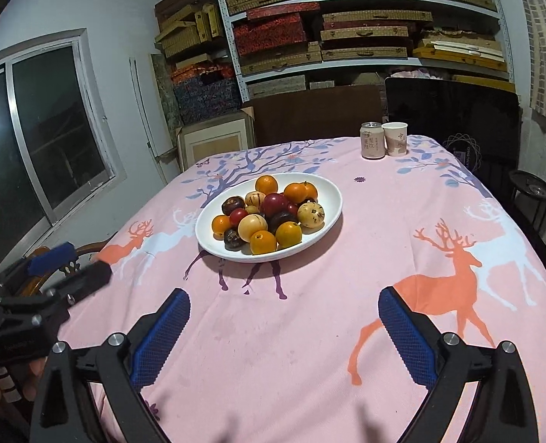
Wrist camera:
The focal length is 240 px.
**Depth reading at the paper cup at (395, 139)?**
52.8 cm

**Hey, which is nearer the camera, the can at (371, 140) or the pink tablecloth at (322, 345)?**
the pink tablecloth

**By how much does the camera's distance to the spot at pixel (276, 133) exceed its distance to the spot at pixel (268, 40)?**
38.7 cm

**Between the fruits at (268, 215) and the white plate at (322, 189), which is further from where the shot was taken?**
the white plate

